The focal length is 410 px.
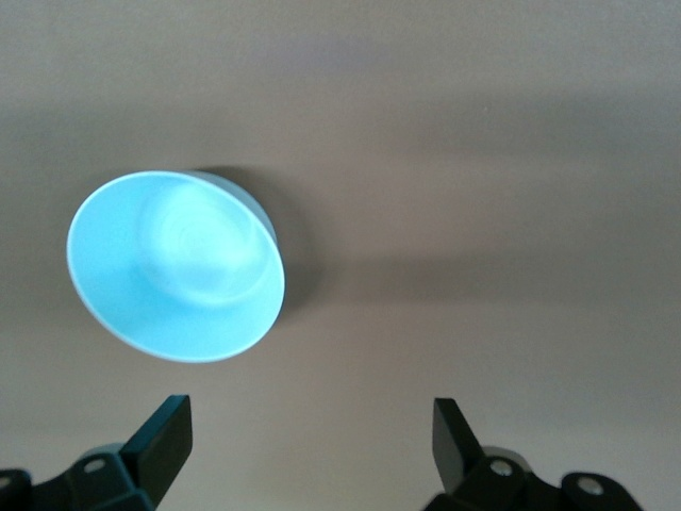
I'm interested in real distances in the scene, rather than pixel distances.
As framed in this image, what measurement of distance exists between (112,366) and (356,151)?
9.71 inches

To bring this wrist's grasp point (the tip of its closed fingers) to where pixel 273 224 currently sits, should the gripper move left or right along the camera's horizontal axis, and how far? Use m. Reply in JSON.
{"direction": "left", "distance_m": 0.033}

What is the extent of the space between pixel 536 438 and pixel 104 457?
1.100 feet

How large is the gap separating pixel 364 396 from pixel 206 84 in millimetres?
243

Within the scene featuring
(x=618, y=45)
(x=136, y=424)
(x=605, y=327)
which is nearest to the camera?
(x=618, y=45)

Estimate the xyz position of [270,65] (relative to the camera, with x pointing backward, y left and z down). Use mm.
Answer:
(-220, 39, -103)

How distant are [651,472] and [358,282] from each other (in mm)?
318

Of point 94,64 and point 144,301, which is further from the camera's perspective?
point 144,301

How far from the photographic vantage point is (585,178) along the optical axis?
0.799ft

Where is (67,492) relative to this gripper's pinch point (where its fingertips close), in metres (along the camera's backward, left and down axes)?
(0.066, 0.055, -0.003)

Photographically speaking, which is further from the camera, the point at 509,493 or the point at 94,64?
the point at 94,64

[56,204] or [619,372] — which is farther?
[619,372]

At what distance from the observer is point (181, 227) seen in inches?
10.30

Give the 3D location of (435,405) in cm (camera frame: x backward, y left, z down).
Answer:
(-14.0, -3.2, 5.0)

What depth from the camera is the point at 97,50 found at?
21.8 centimetres

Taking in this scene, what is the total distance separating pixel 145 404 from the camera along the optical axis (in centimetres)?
32.9

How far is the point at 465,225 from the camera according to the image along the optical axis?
0.258 m

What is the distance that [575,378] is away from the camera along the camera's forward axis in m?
0.310

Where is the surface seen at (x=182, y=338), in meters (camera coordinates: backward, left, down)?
(-0.265, 0.104, 0.052)

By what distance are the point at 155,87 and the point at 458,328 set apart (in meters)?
0.244

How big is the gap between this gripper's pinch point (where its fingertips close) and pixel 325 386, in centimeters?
16.0

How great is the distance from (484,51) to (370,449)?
0.307 meters

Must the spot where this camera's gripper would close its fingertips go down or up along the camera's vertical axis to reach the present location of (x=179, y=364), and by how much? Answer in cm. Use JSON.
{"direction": "down", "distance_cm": 2.2}

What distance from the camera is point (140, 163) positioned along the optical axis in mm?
245

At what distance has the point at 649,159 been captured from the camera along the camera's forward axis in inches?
9.37

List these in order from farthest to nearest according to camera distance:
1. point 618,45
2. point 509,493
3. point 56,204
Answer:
point 56,204 → point 618,45 → point 509,493

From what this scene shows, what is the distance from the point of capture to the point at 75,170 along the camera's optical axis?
247 mm
